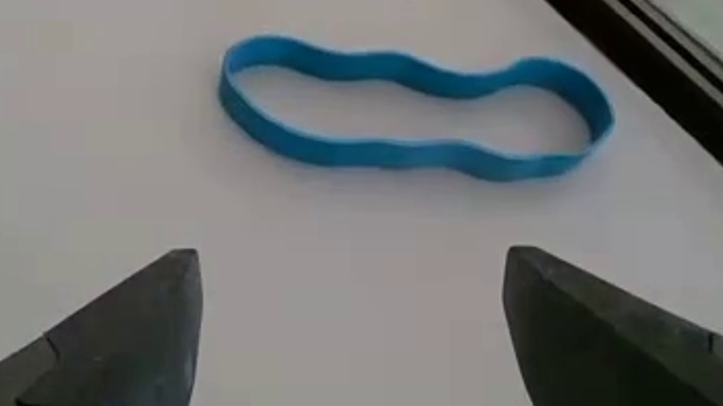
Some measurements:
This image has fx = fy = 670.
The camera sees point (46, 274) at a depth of 20.2 cm.
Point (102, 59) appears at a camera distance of 24.4 cm.
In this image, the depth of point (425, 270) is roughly 23.9 cm.
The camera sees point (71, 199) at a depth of 21.5 cm.
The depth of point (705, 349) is 7.6 cm.
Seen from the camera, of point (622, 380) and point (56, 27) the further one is point (56, 27).
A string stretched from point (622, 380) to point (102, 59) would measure 22.0 cm.
